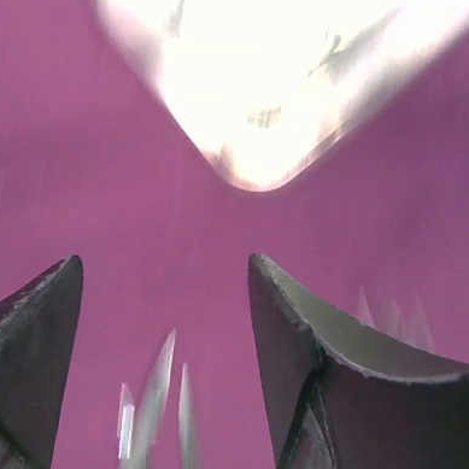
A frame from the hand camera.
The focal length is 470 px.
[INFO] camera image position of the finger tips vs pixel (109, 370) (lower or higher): higher
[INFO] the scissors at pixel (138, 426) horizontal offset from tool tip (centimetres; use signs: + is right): -2.6
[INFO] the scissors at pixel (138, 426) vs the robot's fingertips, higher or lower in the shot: lower
